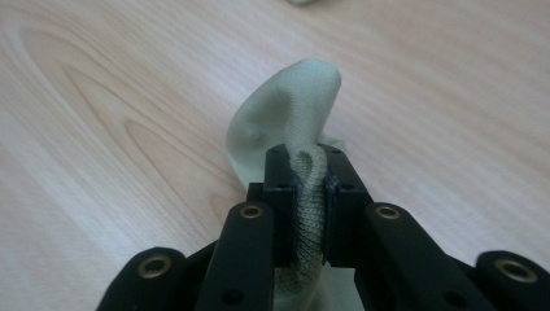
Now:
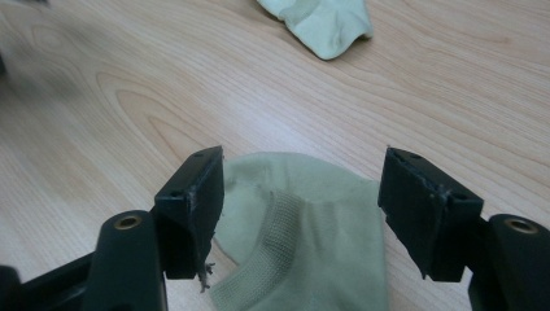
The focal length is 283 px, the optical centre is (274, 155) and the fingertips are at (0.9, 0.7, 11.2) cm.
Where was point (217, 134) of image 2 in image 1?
[154, 94]
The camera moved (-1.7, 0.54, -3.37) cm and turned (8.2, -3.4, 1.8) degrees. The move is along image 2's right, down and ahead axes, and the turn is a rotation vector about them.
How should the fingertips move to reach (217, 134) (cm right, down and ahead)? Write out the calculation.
Match in image 1: (154, 94)
Lens distortion: small
Without the rotation = (154, 94) rotated by (-8.2, 3.4, -1.8) degrees = (174, 140)
Disparity in x = 174 - 217 = -43 px
Pixels from centre = 174 - 274 = -100 px
Depth = (focal length * move right - pixels from centre * move ahead) / disparity = (283 * (-1.7) - (-100) * (-3.37)) / (-43) = (-481.1 - 337) / (-43) = -818.1 / (-43) = 19.0 cm
Right of the camera = (x - centre x) * depth / focal length = (217 - 274) * 19.0 / 283 = -3.8 cm
Down from the camera = (y - centre y) * depth / focal length = (134 - 155) * 19.0 / 283 = -1.4 cm
Offset = (right, down, depth) - fingertips = (-3.8, -1.4, 19.0) - (0.9, 0.7, 11.2) = (-4.7, -2.1, 7.8) cm
Between the fingers? no
